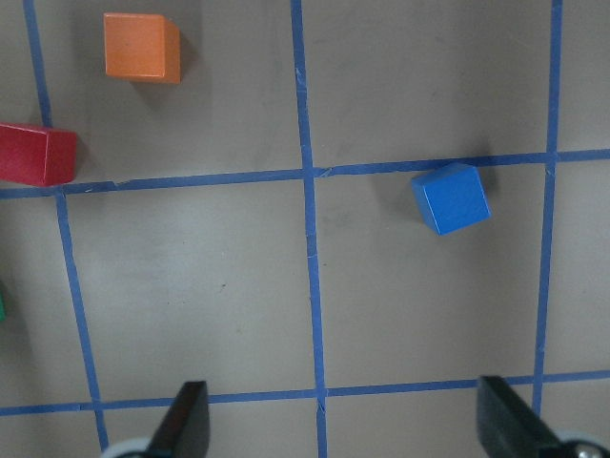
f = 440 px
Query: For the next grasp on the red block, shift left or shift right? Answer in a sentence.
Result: To grasp the red block, the jaws have to slide left.
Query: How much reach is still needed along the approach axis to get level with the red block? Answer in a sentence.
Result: The remaining forward travel before the fingers are even with the red block is 8.8 in.
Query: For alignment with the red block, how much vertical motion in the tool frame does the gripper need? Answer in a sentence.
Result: To bring the jaws onto the red block vertically in the wrist view, the gripper should travel 3.9 in up.
